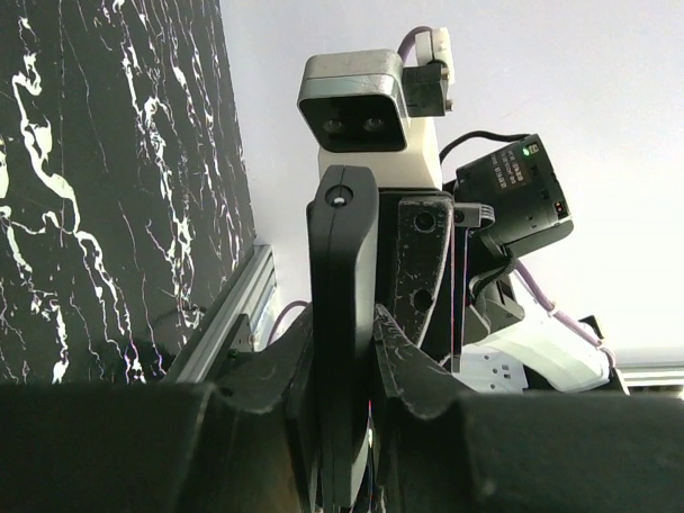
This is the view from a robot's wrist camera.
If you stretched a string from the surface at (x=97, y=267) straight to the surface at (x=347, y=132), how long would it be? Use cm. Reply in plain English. The surface at (x=97, y=267) and the surface at (x=347, y=132) sit about 19.6 centimeters from each other.
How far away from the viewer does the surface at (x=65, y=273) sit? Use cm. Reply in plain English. Judging by eye, the surface at (x=65, y=273) is 25.5 centimeters from the camera.
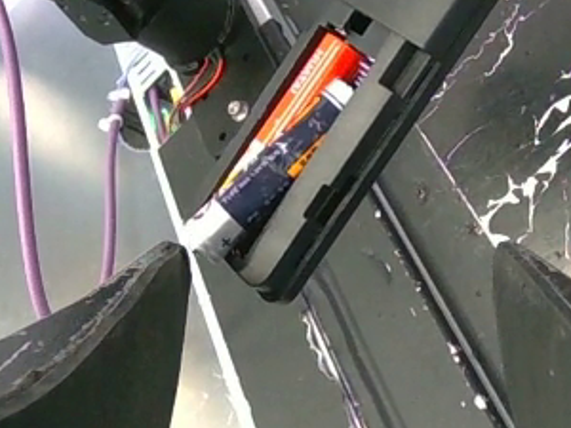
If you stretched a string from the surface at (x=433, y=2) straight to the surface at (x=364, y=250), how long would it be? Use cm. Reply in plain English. The surface at (x=433, y=2) and the surface at (x=364, y=250) sit about 28.0 centimeters from each other.
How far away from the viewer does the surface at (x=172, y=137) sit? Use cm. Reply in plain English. Judging by eye, the surface at (x=172, y=137) is 52.6 centimeters from the camera.
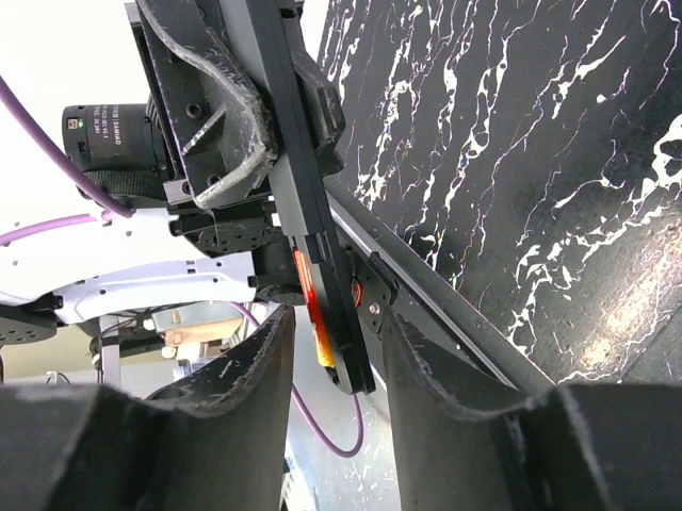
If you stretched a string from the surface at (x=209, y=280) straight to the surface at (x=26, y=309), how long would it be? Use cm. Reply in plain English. The surface at (x=209, y=280) and the surface at (x=26, y=309) sit about 16.3 centimeters from each other.
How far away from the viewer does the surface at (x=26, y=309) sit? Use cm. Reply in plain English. Judging by eye, the surface at (x=26, y=309) is 37.4 centimeters from the camera.
